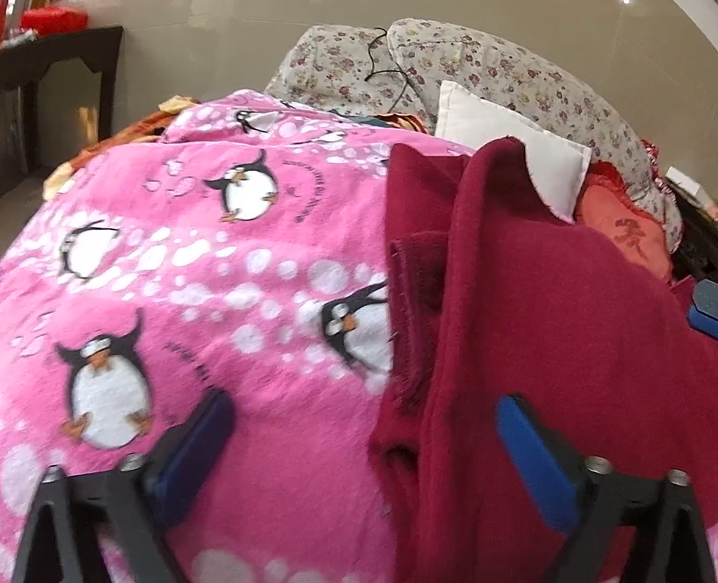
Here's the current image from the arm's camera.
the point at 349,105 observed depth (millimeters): 684
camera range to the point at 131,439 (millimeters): 78
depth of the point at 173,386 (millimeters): 98
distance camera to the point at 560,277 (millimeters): 135
